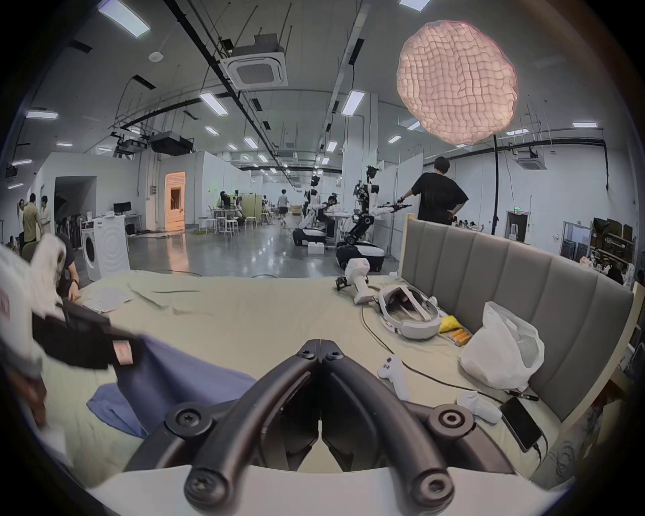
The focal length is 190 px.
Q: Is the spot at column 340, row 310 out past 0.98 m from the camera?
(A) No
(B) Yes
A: A
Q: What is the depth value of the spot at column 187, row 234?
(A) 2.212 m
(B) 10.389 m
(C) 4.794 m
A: C
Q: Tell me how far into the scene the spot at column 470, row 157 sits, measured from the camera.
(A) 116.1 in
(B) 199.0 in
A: B
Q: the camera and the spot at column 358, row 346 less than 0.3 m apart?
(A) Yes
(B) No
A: B
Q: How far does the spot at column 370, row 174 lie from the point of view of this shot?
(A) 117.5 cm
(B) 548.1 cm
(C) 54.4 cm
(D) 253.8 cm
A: D
